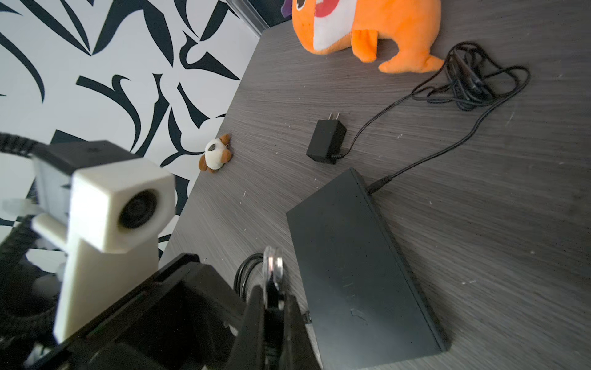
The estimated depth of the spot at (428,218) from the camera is 18.9 cm.
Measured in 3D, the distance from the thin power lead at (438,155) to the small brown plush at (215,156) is 41.5 cm.
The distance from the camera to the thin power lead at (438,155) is 19.8 cm.
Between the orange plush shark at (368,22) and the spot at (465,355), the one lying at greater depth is the orange plush shark at (368,22).
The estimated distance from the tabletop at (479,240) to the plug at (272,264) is 17.6 cm.
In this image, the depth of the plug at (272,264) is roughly 8.6 cm.
